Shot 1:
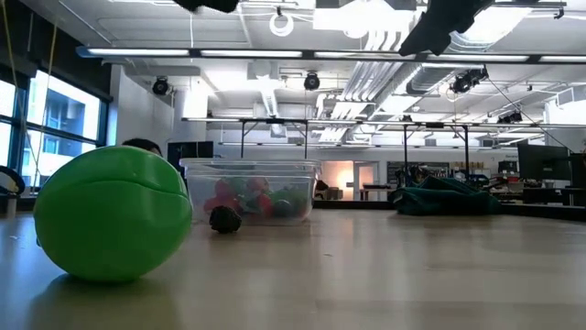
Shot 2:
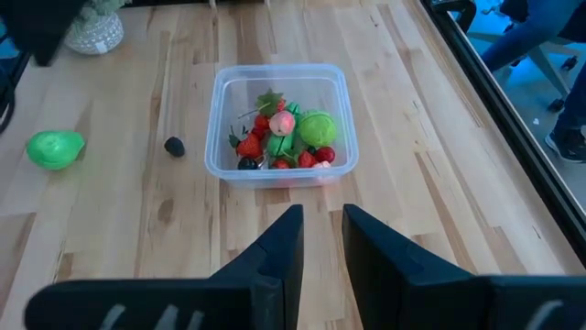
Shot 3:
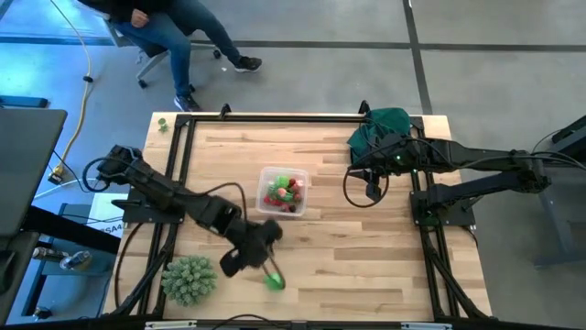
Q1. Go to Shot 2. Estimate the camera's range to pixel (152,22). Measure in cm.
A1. 55.5 cm

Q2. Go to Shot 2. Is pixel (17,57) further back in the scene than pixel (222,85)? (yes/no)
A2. Yes

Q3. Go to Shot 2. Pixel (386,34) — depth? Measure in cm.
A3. 54.4 cm

